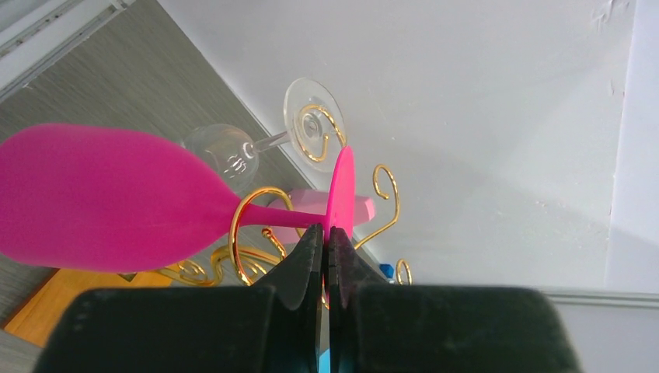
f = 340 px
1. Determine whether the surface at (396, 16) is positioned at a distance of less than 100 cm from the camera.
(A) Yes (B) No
A
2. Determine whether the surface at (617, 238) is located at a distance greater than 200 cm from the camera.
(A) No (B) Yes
A
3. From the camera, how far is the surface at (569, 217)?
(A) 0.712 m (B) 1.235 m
A
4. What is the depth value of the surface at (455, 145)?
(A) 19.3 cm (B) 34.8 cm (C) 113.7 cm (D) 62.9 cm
D
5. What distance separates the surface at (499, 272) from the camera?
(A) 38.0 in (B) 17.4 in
A
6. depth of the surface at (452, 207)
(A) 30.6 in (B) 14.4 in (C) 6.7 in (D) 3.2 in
A
